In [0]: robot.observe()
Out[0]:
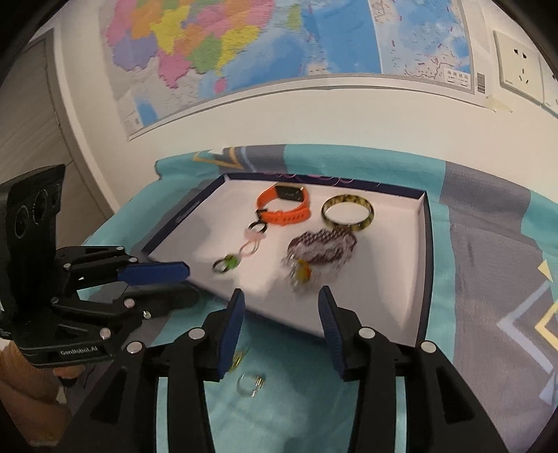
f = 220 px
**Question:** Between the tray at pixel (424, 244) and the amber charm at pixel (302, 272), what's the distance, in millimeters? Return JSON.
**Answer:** {"answer_mm": 119}

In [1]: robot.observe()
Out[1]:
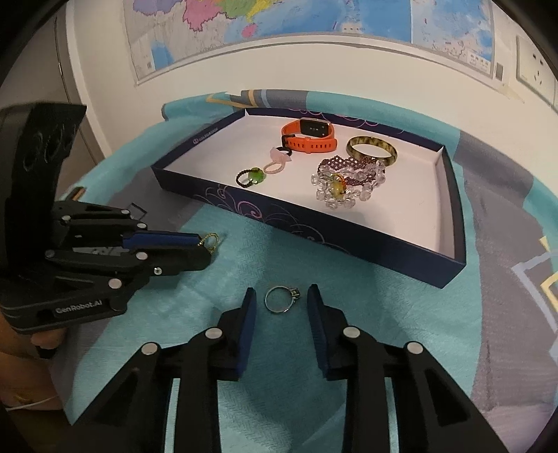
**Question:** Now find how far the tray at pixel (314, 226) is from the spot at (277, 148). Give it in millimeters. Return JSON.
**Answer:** {"answer_mm": 138}

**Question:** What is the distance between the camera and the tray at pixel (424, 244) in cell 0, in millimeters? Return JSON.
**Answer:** {"answer_mm": 169}

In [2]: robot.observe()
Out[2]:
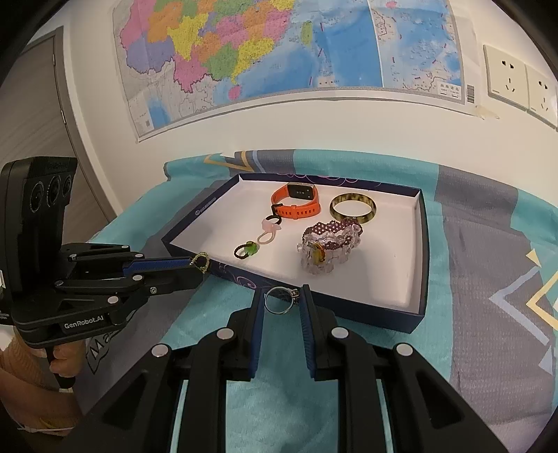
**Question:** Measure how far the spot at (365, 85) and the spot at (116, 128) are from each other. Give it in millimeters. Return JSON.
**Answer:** {"answer_mm": 934}

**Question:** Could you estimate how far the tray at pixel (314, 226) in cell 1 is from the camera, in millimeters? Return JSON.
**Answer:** {"answer_mm": 138}

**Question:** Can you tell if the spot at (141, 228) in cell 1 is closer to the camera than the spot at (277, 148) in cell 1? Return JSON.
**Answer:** {"answer": true}

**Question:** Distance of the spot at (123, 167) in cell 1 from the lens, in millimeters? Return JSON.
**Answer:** {"answer_mm": 287}

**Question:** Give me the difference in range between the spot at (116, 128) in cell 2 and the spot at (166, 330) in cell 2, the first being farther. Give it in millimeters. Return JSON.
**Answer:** {"answer_mm": 428}

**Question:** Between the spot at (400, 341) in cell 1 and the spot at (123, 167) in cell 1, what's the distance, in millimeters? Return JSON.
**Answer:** {"answer_mm": 437}

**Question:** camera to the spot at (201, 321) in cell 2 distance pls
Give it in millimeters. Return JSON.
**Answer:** {"answer_mm": 187}

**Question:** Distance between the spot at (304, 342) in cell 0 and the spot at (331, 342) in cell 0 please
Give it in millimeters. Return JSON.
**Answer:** {"answer_mm": 69}

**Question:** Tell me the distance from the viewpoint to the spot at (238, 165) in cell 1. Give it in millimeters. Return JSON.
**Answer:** {"answer_mm": 224}

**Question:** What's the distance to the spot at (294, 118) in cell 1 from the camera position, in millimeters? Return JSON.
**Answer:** {"answer_mm": 267}

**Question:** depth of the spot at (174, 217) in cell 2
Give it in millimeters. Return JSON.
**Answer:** {"answer_mm": 350}

